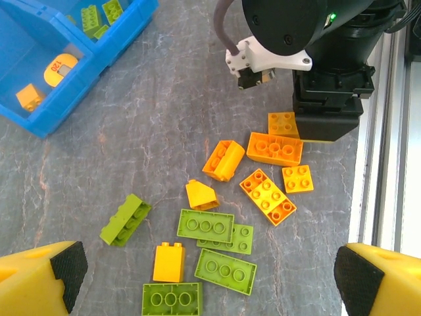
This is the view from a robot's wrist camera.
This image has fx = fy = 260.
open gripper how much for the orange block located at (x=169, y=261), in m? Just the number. 0.035
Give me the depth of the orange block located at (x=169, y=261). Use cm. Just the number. 29.7
